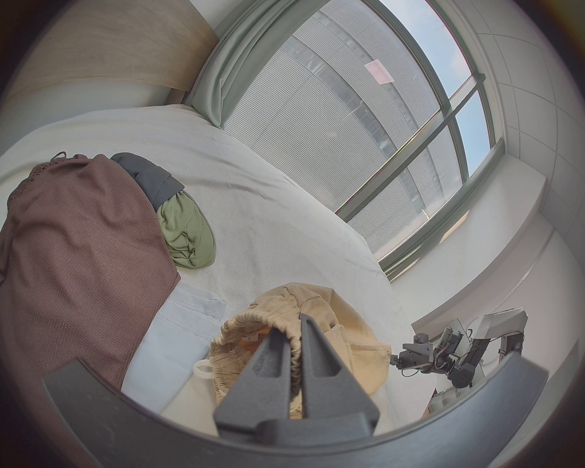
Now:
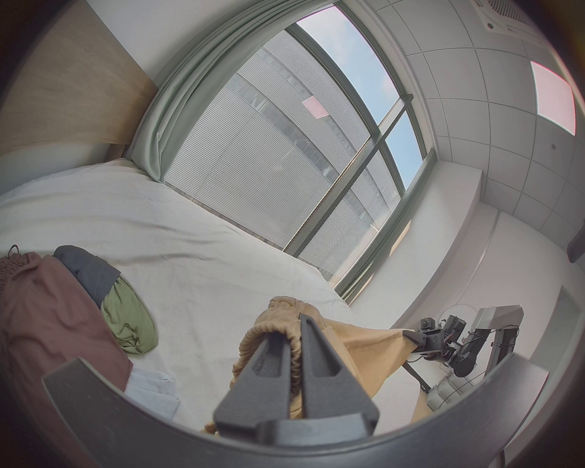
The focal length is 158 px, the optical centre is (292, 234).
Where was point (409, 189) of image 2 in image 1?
[472, 177]
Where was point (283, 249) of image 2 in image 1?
[335, 211]
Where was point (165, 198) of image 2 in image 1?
[227, 141]
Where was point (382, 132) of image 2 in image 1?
[452, 108]
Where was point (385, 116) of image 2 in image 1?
[457, 91]
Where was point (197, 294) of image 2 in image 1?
[258, 225]
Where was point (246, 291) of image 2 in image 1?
[303, 235]
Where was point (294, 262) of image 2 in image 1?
[345, 226]
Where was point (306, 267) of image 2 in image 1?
[355, 233]
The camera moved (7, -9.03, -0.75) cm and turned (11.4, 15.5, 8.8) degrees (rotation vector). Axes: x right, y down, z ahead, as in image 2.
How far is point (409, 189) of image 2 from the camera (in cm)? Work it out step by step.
Match in image 1: (472, 177)
Lens distortion: too large to triangulate
Estimated depth ≈ 192.0 cm
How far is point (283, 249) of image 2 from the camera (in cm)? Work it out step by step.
Match in image 1: (335, 211)
Lens distortion: small
Corrected for the turn = (335, 211) rotated by (-11.4, -15.5, -8.8) degrees = (290, 240)
Disparity in y = 240 - 249 = -9 px, too small to triangulate
Estimated depth ≈ 166.4 cm
